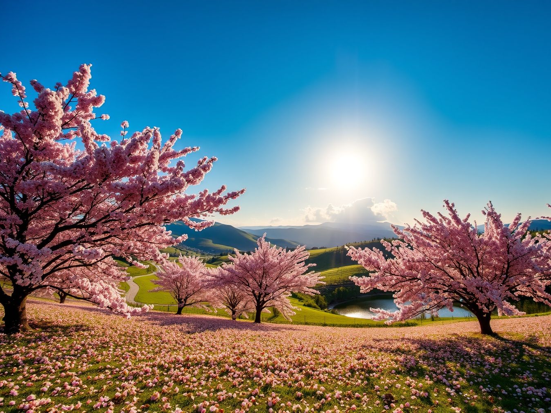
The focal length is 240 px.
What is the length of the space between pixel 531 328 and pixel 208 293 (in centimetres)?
3161

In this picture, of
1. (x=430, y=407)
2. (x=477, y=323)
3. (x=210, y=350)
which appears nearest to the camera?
(x=430, y=407)

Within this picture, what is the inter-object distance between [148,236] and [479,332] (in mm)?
20200

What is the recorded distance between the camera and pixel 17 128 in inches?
317

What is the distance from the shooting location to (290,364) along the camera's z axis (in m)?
8.56

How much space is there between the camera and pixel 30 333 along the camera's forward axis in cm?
1092

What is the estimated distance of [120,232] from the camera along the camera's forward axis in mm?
8117

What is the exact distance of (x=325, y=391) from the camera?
257 inches

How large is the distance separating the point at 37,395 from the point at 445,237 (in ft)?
54.4

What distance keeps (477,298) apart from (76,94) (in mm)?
19766

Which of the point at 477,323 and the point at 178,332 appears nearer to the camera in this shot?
the point at 178,332

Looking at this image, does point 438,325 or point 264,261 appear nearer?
point 264,261

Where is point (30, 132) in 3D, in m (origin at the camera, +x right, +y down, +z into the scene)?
(-7.38, -2.26, 8.19)

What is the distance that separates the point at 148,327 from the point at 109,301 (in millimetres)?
7959

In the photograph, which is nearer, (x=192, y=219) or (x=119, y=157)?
(x=119, y=157)

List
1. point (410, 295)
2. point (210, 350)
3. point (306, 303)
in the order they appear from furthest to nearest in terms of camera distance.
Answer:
point (306, 303), point (410, 295), point (210, 350)

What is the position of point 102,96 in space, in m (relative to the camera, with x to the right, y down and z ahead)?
(-5.75, -3.70, 8.83)

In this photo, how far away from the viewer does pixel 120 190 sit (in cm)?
694

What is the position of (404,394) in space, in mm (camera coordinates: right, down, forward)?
(3486, 5049, 6163)

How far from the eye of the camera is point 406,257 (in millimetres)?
13160

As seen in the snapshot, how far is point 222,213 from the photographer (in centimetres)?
879

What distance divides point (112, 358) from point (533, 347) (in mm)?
17677

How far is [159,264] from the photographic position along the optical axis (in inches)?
438
